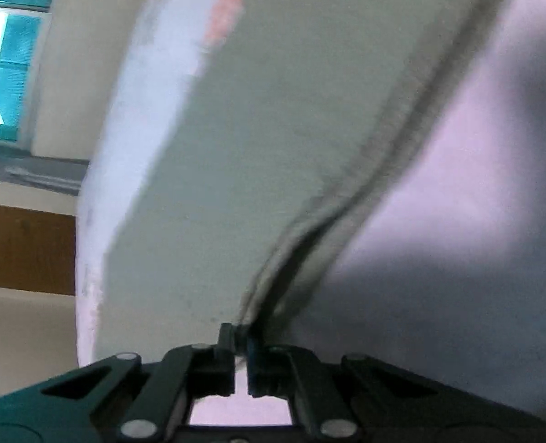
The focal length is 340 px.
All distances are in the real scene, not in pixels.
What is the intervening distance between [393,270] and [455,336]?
0.106ft

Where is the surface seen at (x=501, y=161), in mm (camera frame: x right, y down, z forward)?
(68, -19, 83)

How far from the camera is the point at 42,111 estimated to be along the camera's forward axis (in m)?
1.49

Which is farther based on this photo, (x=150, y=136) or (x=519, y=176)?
(x=150, y=136)

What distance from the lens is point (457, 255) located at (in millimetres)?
93

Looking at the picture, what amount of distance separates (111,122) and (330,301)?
1.02 metres

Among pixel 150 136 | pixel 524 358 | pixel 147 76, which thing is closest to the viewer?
pixel 524 358

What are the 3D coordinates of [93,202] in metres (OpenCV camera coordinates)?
(-0.611, -0.078, 1.050)

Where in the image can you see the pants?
[231,148]

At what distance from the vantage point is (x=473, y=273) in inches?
3.47

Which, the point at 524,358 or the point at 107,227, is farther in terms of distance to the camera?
the point at 107,227

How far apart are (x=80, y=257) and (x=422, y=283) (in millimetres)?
1267

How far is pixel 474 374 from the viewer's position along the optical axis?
81mm

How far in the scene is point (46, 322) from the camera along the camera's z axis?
2156 mm

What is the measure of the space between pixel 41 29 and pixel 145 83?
4.505 ft

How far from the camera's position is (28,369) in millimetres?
1805

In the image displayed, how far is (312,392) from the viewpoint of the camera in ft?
0.22

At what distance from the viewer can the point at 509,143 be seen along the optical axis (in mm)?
81
